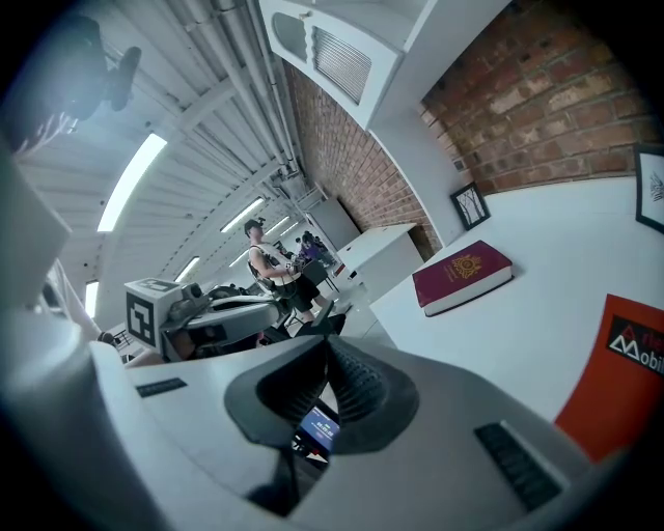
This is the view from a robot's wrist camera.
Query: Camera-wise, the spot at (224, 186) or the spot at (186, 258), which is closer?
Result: The spot at (224, 186)
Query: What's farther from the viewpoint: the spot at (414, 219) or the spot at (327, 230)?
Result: The spot at (327, 230)
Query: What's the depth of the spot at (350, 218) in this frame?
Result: 2.65 metres
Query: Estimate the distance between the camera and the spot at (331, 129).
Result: 1.17 metres
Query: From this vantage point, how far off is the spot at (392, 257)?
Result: 1.10 metres
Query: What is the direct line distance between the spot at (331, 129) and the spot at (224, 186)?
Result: 2.40 metres
